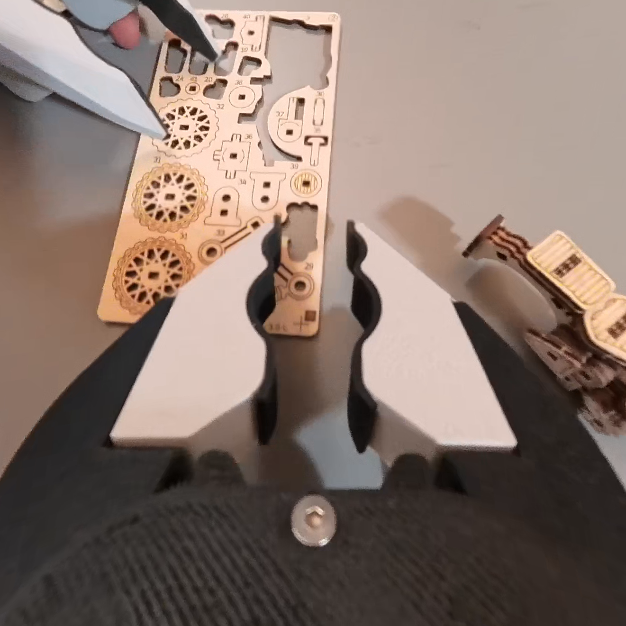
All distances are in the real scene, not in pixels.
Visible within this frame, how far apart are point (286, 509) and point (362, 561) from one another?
1.1cm

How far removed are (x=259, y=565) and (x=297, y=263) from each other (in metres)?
0.12

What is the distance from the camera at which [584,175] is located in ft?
0.52

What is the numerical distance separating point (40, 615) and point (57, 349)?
135 millimetres

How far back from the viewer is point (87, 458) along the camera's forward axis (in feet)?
0.21

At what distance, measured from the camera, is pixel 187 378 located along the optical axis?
0.08m

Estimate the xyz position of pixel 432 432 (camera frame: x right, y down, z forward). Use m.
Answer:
(0.020, 0.019, 0.068)

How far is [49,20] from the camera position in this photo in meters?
0.12

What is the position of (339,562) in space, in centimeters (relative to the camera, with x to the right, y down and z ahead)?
(0.3, 2.9, 5.1)

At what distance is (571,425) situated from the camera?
0.227 feet

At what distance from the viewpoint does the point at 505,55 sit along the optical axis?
0.17m

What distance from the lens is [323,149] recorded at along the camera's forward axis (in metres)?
0.17

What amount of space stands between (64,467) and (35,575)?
14mm

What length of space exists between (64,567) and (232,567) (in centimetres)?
2.0

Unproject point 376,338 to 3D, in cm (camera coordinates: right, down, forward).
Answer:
(1.4, 0.4, 8.4)

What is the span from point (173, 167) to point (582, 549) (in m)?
0.18

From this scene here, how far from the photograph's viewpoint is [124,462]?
0.07m

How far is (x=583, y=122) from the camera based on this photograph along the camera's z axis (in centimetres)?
16.3
